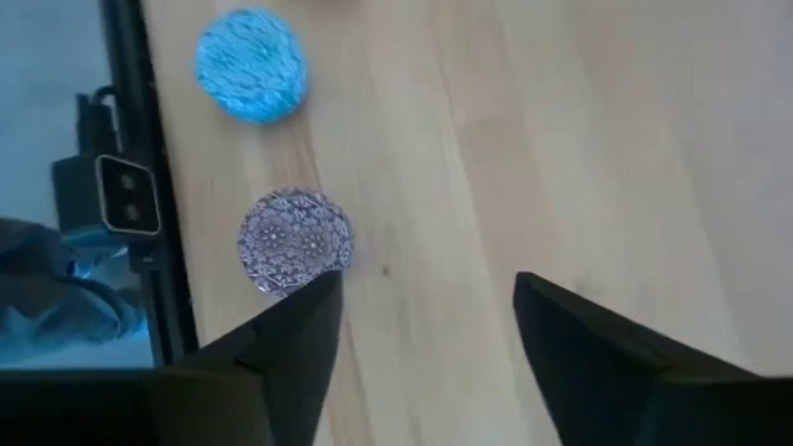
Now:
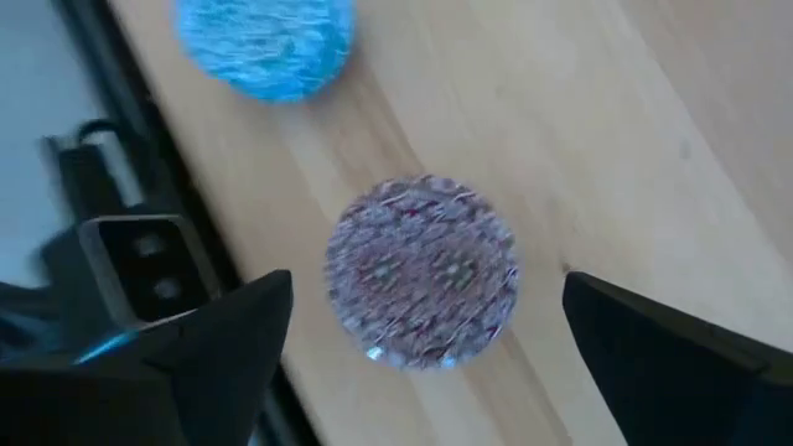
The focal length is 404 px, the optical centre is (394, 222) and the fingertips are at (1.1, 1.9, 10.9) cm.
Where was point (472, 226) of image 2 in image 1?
[330, 224]
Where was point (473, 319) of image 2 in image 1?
[315, 274]
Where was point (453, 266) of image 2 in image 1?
[314, 244]
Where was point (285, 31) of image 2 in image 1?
[260, 86]
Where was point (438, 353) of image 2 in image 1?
[290, 289]
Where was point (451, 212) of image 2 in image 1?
[322, 214]
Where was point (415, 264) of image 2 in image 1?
[294, 237]
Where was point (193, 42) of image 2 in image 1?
[202, 71]
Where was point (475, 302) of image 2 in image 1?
[319, 266]
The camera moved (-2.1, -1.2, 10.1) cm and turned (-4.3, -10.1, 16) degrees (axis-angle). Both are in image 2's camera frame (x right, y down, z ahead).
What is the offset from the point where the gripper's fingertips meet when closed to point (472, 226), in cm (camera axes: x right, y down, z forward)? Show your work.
In image 1: (330, 224)
Lens distortion: small
Corrected for the turn = (330, 224) rotated by (4.3, 10.1, -16) degrees = (400, 202)
Disparity in x = 400 − 472 = -72 px
Pixels from centre = 400 − 394 = 6 px
Depth = (focal length × move right − pixels from centre × move ahead) / disparity = (404 × (-2.1) − 6 × 10.1) / (-72) = (-848.4 − 60.6) / (-72) = -909 / (-72) = 12.6 cm
Right of the camera = (x − centre x) × depth / focal length = (472 − 394) × 12.6 / 404 = 2.4 cm
Down from the camera = (y − centre y) × depth / focal length = (226 − 222) × 12.6 / 404 = 0.1 cm
From the fingertips = (right, down, depth) − fingertips = (2.4, 0.1, 12.6) − (1.1, 1.9, 10.9) = (1.3, -1.8, 1.7) cm
If I closed now, would that point be between the fingertips? no
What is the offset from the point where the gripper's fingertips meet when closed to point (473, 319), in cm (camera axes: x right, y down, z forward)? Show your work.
In image 1: (315, 274)
Lens distortion: small
Corrected for the turn = (315, 274) rotated by (4.3, 10.1, -16) degrees = (399, 253)
Disparity in x = 399 − 473 = -74 px
Pixels from centre = 399 − 394 = 5 px
Depth = (focal length × move right − pixels from centre × move ahead) / disparity = (404 × (-2.1) − 5 × 10.1) / (-74) = (-848.4 − 50.5) / (-74) = -898.9 / (-74) = 12.1 cm
Right of the camera = (x − centre x) × depth / focal length = (473 − 394) × 12.1 / 404 = 2.4 cm
Down from the camera = (y − centre y) × depth / focal length = (319 − 222) × 12.1 / 404 = 2.9 cm
From the fingertips = (right, down, depth) − fingertips = (2.4, 2.9, 12.1) − (1.1, 1.9, 10.9) = (1.3, 1.0, 1.2) cm
If I closed now, would that point be between the fingertips? maybe
